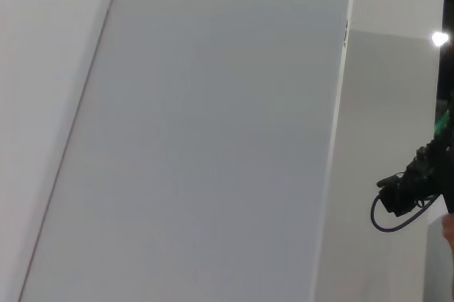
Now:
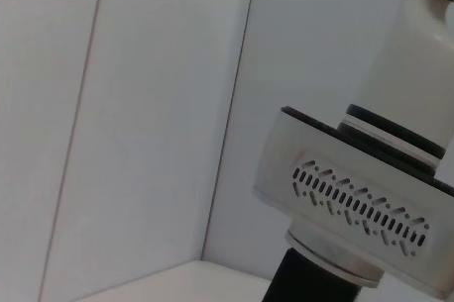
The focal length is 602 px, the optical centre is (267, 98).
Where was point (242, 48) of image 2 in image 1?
[32, 260]
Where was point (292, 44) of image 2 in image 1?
[97, 257]
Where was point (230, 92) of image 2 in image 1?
out of view
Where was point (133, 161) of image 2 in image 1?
out of view
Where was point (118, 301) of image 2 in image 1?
out of view
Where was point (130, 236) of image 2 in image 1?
out of view
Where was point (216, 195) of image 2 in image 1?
out of view
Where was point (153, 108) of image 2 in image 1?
out of view
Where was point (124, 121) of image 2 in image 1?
out of view
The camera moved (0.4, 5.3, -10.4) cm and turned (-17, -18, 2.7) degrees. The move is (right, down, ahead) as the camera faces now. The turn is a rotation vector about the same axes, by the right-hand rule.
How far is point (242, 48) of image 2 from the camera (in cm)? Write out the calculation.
In image 1: (32, 260)
Lens distortion: small
With the camera's turn undone = (32, 260) rotated by (17, 18, -2.7) degrees = (240, 77)
Parallax in y = 77 - 48 = 29 px
Pixels from centre = 77 - 98 = -21 px
Depth = (focal length * move down - pixels from centre * move ahead) / parallax = (602 * 5.3 - (-21) * (-10.4)) / 29 = (3190.6 - 218.4) / 29 = 2972.2 / 29 = 102.5 cm
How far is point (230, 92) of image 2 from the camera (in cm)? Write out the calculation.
In image 1: out of view, so can't triangulate
Estimated depth ≈ 103.1 cm
